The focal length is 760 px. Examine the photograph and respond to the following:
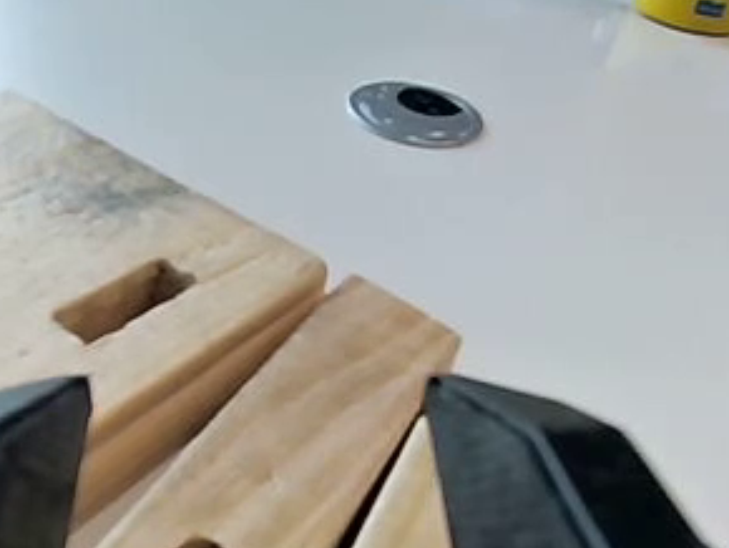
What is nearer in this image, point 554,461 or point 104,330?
point 554,461

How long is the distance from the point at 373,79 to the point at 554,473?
0.324 meters

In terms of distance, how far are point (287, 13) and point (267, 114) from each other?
126mm

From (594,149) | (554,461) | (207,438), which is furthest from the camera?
(594,149)

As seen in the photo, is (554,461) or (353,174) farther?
(353,174)

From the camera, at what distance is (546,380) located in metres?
0.221

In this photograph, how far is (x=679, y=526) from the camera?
0.067 metres

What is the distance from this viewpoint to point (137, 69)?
33.8 cm

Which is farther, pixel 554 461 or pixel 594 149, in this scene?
pixel 594 149

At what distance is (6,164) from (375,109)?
174mm

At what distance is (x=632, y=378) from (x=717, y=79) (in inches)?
11.27

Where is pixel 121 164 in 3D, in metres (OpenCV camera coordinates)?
(-0.071, -0.032, 0.221)

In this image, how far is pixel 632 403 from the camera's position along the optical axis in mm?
220

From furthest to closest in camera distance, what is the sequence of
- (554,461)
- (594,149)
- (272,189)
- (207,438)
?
(594,149) > (272,189) > (207,438) > (554,461)

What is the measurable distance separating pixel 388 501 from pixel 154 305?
3.14 inches

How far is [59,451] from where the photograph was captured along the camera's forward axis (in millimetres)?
84

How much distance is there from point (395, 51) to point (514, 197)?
5.51 inches

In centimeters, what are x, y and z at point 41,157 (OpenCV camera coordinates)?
(-9.3, -3.4, 21.4)

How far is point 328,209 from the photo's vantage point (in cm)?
27.2

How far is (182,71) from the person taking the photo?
1.137 ft

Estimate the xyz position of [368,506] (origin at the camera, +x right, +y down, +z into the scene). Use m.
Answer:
(0.001, 0.046, 0.149)

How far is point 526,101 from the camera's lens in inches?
15.21

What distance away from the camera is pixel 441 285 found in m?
0.248
